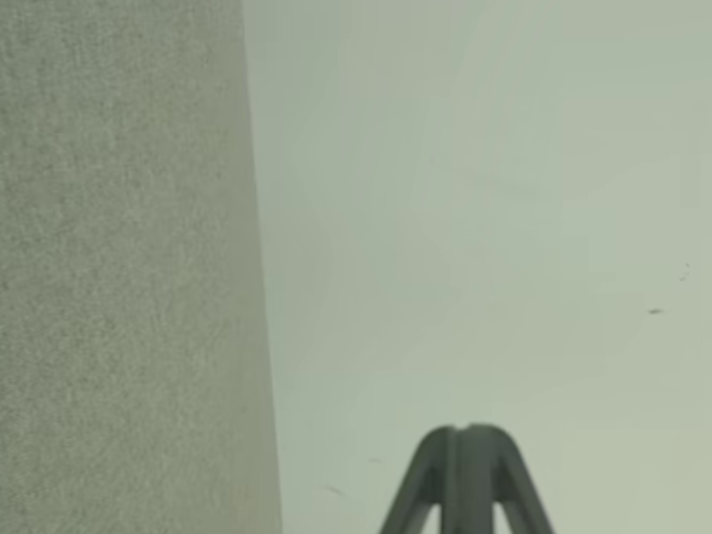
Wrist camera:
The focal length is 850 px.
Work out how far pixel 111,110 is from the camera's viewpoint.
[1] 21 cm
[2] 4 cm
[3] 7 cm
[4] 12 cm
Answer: 1
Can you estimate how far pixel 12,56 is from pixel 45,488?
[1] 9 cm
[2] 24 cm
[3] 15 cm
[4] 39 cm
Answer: 1
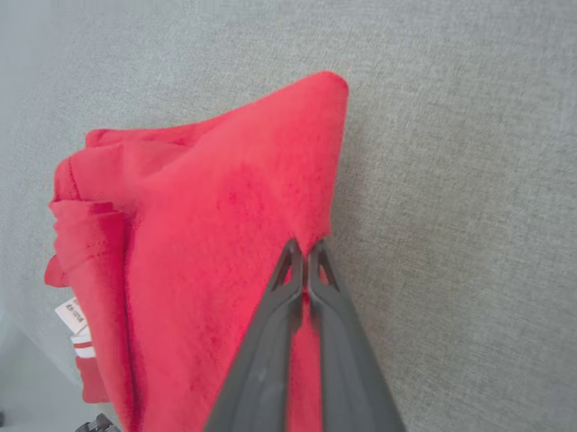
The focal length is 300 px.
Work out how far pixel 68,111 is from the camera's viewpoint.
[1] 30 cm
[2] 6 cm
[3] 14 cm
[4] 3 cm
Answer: 1
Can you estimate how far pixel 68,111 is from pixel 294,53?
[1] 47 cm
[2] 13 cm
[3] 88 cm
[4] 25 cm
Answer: 4
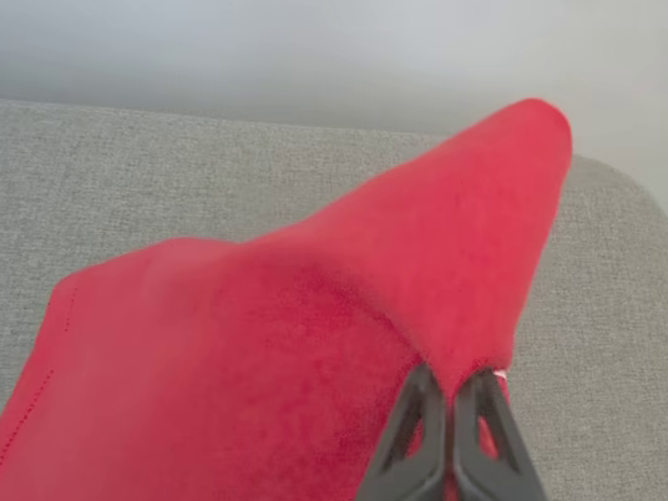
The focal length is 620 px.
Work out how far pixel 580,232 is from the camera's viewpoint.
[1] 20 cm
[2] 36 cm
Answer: 2
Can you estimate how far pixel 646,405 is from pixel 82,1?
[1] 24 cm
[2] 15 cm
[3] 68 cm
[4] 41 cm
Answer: 4
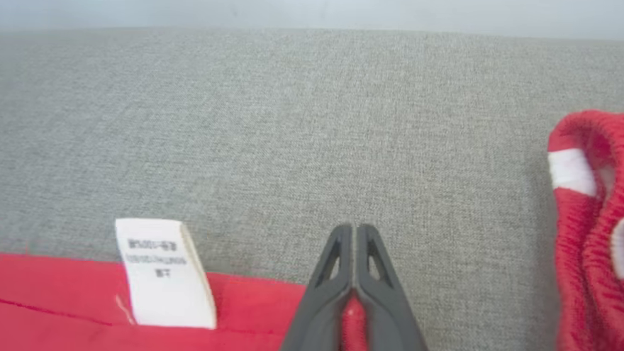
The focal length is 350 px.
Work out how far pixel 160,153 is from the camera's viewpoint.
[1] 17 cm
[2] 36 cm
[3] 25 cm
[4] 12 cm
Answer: 1
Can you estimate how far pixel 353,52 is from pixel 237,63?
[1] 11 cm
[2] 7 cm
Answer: 2
